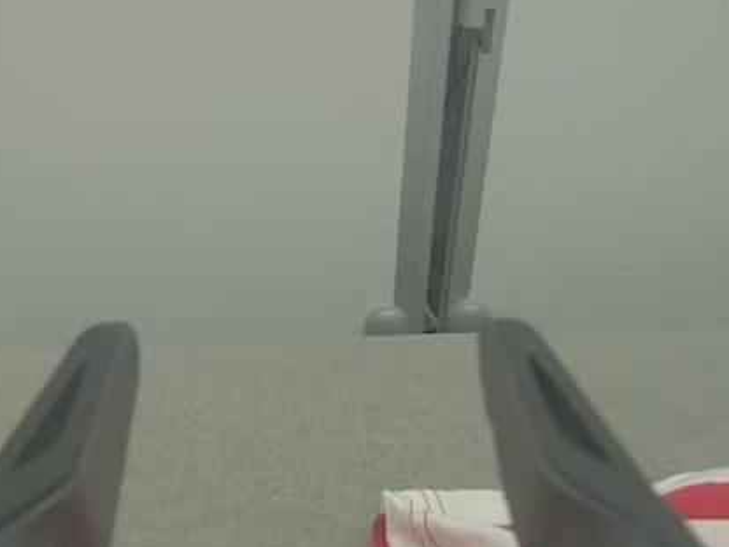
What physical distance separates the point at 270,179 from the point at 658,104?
332 mm

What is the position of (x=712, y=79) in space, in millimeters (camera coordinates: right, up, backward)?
(290, 161, -731)

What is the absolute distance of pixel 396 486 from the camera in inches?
13.97

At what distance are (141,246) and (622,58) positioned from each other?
430 mm

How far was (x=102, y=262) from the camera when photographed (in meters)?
0.728

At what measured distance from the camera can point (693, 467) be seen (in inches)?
14.75

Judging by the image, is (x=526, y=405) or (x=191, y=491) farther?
(x=191, y=491)

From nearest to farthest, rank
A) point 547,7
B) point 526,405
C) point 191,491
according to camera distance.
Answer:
point 526,405, point 191,491, point 547,7

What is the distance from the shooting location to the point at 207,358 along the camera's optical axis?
0.461 m

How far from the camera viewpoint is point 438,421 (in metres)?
0.402

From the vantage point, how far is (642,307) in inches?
32.33

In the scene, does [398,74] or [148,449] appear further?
[398,74]

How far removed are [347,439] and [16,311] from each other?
460 millimetres

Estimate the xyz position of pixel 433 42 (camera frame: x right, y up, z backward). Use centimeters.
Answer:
(5.5, 18.3, -69.1)

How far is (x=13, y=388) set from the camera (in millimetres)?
424

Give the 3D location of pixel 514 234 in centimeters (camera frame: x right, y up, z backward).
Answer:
(13.4, 3.4, -77.8)

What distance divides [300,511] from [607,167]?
1.692 ft

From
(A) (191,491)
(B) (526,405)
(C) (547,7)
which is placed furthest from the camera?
(C) (547,7)

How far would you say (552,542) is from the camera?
0.270ft

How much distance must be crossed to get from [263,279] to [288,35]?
211mm

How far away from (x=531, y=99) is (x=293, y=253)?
0.239 meters

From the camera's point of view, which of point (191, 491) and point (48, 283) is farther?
point (48, 283)

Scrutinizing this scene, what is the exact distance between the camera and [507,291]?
31.63 inches
